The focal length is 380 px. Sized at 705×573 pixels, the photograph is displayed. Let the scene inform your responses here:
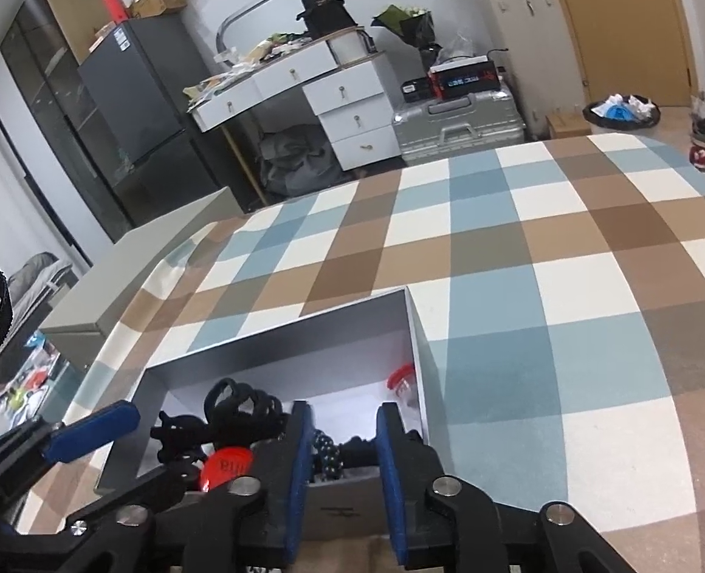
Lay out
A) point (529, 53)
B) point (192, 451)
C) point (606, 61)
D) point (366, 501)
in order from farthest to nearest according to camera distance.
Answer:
point (606, 61) > point (529, 53) > point (192, 451) > point (366, 501)

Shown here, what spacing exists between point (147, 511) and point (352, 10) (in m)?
2.123

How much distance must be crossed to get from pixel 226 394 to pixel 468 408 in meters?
0.133

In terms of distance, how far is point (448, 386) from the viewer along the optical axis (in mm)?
202

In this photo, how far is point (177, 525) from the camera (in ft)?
0.204

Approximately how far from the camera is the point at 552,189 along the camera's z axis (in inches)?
12.57

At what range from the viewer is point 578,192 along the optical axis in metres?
0.300

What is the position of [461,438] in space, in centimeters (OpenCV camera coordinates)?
(5.6, 7.6, 17.3)

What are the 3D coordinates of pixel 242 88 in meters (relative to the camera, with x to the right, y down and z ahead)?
(-0.513, -0.951, 1.549)

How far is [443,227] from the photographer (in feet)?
1.109

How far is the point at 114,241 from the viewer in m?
2.515

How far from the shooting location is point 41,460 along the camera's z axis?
126 millimetres

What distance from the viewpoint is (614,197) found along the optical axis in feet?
0.893

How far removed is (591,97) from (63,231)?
3830 millimetres

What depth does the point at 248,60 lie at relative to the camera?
60.76 inches

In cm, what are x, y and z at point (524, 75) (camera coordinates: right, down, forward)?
(66.1, -82.8, 117.0)

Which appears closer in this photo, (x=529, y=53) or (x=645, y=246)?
(x=645, y=246)

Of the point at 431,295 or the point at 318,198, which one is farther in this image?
the point at 318,198

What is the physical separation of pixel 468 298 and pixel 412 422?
10.4 cm

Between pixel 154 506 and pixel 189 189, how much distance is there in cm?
216.9

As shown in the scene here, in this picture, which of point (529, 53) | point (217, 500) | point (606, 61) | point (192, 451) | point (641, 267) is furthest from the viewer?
point (606, 61)

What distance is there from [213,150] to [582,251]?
6.665 ft

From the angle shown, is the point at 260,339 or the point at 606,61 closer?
the point at 260,339
